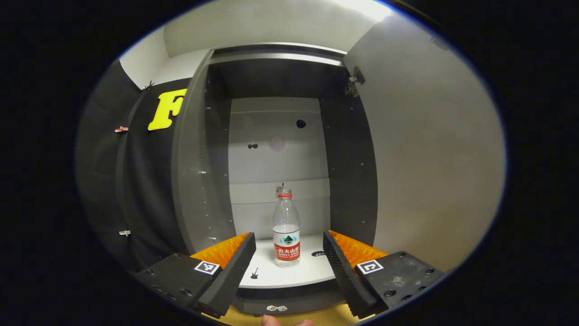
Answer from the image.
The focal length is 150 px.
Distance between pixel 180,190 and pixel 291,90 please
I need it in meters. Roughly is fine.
The Euclidean distance from pixel 180,190 to pixel 291,90 measures 0.49 meters.
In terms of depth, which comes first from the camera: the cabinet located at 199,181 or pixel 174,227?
In the depth comparison of the cabinet located at 199,181 and pixel 174,227, the closer one is the cabinet located at 199,181.
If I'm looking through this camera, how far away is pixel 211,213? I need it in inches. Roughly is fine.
Pixel 211,213 appears at a camera distance of 11 inches.
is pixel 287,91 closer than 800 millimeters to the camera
Yes.
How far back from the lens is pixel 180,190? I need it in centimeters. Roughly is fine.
Relative to the camera, pixel 180,190 sits at a depth of 17 centimeters.
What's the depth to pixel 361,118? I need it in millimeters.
From the viewpoint of this photo, pixel 361,118 is 286 millimeters away.
